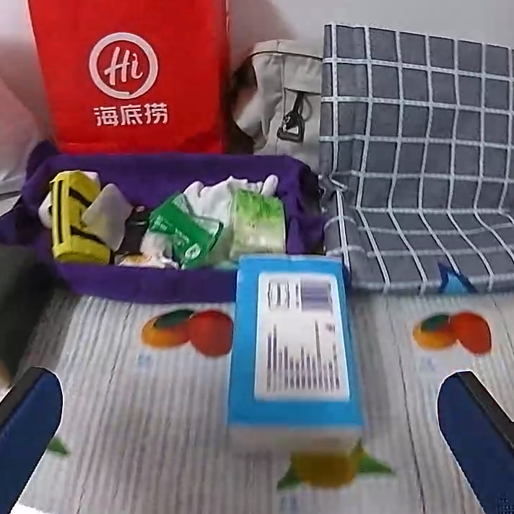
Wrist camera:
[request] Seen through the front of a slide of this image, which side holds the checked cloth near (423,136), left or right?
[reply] Right.
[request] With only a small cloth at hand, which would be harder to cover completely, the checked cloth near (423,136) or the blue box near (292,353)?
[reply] The checked cloth.
